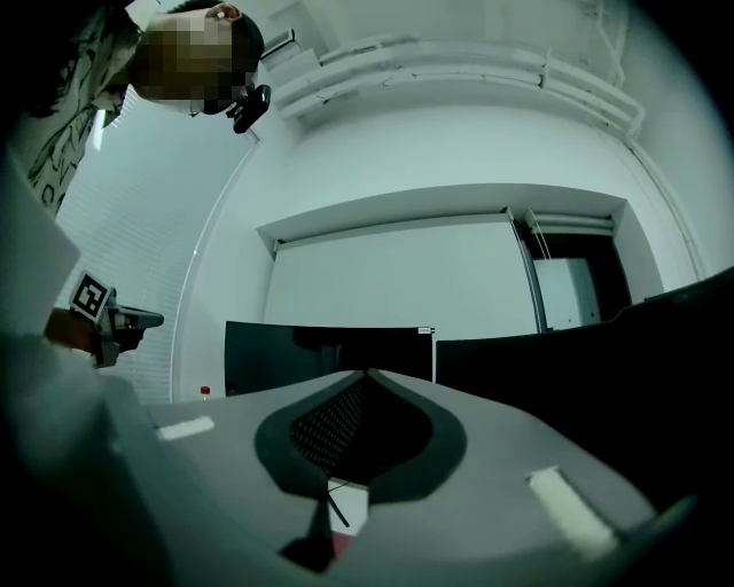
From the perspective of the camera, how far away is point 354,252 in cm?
79.7

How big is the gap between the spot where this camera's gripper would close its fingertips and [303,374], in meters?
0.315

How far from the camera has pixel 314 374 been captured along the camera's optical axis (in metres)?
0.347

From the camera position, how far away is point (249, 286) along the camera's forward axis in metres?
0.835

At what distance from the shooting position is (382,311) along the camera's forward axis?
2.222ft

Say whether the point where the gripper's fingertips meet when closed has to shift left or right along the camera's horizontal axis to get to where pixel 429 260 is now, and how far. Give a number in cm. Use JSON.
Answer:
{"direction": "right", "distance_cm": 26.3}

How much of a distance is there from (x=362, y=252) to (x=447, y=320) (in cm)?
46.3

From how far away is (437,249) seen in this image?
2.255ft

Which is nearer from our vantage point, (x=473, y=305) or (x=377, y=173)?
(x=473, y=305)

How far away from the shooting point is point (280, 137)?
38.55 inches

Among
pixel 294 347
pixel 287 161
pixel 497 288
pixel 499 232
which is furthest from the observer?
pixel 287 161

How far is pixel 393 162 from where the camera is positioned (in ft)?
2.380

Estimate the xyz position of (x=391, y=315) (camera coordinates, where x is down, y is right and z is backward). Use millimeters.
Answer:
(102, 95, -661)

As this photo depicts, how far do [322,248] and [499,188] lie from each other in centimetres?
86.2

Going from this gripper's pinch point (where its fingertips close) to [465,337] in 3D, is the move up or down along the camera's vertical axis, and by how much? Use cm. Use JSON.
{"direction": "down", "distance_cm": 11.9}

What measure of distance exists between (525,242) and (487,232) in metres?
0.252

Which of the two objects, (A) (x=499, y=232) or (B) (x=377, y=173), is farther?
(B) (x=377, y=173)

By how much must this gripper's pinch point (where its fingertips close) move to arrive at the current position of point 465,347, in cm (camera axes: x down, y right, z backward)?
(1.7, 12.4, -7.9)

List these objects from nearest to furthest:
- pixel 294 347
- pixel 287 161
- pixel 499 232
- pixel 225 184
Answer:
1. pixel 294 347
2. pixel 499 232
3. pixel 225 184
4. pixel 287 161

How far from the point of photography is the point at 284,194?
90.6 centimetres

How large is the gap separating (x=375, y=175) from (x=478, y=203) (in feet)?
1.597

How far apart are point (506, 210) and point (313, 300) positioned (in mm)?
1008

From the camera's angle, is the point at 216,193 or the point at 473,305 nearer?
the point at 473,305

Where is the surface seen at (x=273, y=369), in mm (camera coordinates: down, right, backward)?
(201, -234, -381)

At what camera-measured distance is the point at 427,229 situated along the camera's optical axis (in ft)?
2.390

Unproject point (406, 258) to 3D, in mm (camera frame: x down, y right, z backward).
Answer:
(-132, 166, -715)

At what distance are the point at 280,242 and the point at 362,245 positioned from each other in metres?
0.571
